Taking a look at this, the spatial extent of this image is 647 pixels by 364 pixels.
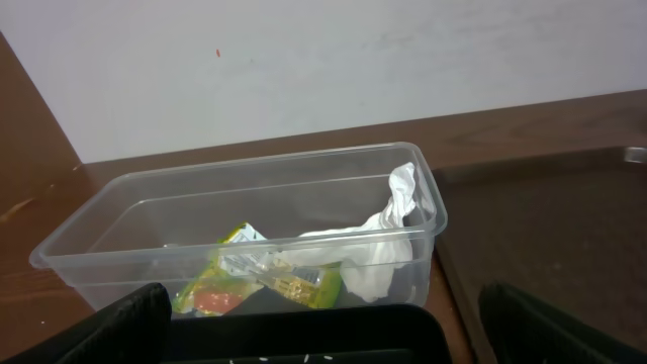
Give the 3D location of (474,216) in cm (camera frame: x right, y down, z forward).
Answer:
(16.0, 3.7, 35.2)

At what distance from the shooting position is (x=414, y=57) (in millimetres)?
544

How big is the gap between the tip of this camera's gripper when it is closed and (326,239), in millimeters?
119

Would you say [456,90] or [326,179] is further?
[456,90]

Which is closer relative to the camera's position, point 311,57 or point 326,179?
point 326,179

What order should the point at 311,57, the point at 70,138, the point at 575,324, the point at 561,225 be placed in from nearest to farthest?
the point at 575,324, the point at 561,225, the point at 311,57, the point at 70,138

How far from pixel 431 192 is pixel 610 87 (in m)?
0.55

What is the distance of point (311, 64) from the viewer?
1.816ft

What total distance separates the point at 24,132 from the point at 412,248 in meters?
0.68

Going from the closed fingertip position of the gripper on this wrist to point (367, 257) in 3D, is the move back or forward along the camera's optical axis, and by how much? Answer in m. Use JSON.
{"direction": "forward", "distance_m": 0.137}

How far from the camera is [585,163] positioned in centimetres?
40.1

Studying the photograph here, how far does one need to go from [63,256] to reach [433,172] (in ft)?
1.27

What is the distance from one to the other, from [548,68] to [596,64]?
78 millimetres

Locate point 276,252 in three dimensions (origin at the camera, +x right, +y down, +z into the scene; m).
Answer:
(-0.036, 0.051, 0.241)

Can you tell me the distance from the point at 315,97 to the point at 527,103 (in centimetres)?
37.7

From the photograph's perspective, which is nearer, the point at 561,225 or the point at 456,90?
the point at 561,225

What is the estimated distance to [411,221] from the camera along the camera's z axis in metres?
0.29

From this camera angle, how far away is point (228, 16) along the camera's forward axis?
51.9cm

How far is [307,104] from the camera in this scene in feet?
1.94

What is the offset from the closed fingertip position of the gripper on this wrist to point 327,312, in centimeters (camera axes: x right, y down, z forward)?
(0.2, 5.8, 13.5)

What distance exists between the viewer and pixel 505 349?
0.08 metres

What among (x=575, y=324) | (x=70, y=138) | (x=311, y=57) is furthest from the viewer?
(x=70, y=138)

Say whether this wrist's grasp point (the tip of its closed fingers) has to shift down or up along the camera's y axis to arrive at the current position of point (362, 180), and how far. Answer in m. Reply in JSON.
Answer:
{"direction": "up", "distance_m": 0.036}

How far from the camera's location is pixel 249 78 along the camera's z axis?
56.8 centimetres

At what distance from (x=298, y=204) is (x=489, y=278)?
0.648ft

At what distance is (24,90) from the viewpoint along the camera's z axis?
56.7 centimetres

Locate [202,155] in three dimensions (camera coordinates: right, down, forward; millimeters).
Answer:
(-230, -51, 612)
